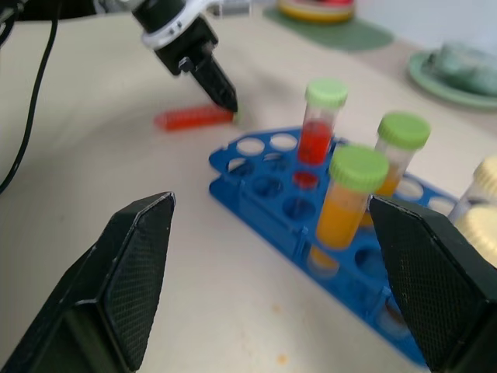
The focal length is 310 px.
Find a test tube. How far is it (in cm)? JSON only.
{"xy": [324, 93], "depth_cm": 25.2}
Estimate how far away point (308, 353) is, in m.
0.221
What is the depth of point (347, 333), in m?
0.231
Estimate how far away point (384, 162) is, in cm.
19.4
